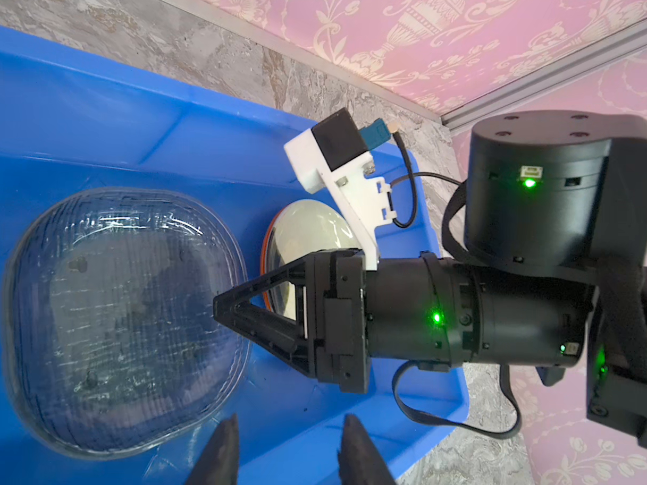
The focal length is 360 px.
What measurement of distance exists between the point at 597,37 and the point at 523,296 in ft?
2.080

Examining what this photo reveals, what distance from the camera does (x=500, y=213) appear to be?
17.1 centimetres

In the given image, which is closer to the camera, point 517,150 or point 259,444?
point 517,150

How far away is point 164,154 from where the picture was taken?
239mm

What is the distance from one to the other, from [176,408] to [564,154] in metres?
0.237

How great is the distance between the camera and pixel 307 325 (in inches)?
7.98

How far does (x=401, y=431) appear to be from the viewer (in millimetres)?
301

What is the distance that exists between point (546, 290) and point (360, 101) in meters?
0.395

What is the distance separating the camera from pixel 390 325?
201mm

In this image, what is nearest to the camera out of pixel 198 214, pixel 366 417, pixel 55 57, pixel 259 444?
pixel 55 57

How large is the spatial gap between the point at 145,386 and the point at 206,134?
0.153m

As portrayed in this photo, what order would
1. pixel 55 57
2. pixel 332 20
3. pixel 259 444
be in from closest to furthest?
pixel 55 57 → pixel 259 444 → pixel 332 20

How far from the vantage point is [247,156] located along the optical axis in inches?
10.72

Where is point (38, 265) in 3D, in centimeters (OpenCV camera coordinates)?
(-15.1, 1.1, 17.6)

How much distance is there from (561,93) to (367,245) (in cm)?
66.0

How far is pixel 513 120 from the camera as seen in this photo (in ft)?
0.606

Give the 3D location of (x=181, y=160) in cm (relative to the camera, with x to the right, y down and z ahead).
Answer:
(-10.6, -5.7, 25.5)

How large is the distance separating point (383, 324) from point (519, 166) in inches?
3.85

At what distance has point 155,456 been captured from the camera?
0.749 feet

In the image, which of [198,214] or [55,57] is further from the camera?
[198,214]

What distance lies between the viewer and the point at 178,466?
23.7 centimetres

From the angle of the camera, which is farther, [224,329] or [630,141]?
[224,329]

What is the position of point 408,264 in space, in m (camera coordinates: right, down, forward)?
(0.047, 0.012, 0.212)
